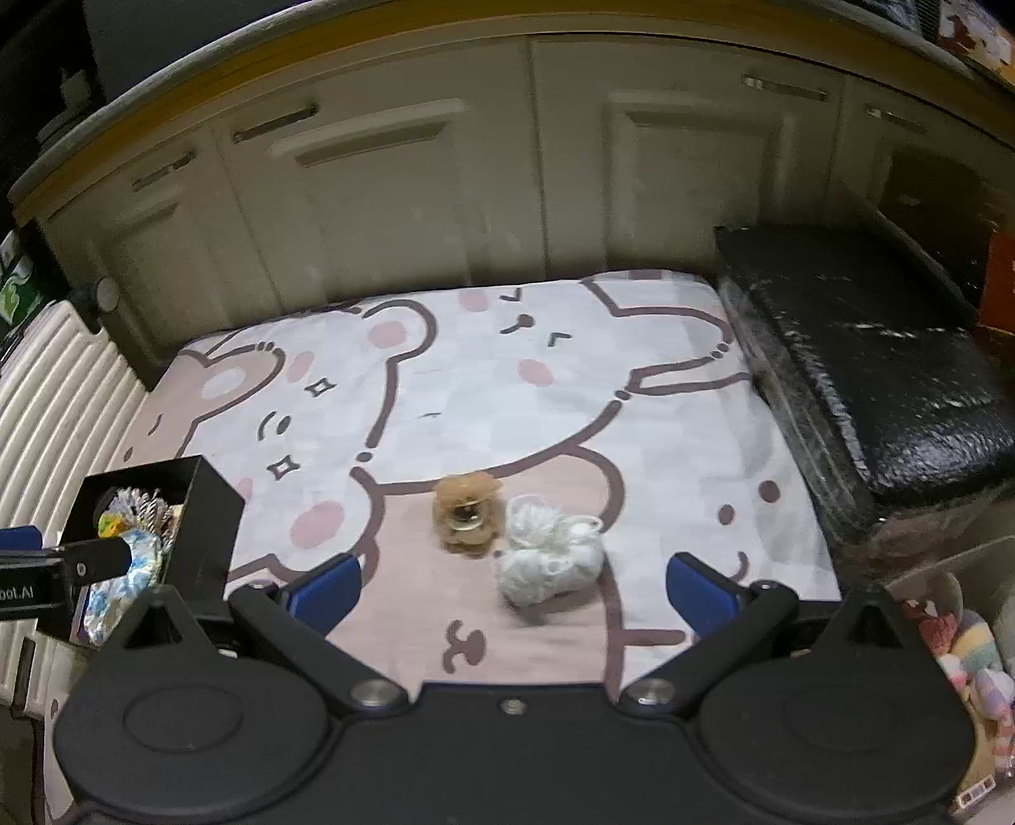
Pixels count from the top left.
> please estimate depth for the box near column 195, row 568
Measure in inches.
Approximately 11.4 in.
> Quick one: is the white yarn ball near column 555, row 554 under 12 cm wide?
Yes.
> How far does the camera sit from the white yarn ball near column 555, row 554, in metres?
Approximately 0.285 m.
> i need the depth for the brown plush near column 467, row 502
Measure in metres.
Approximately 0.315 m.
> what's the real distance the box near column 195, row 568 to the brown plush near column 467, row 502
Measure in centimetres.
Approximately 21.8 cm.
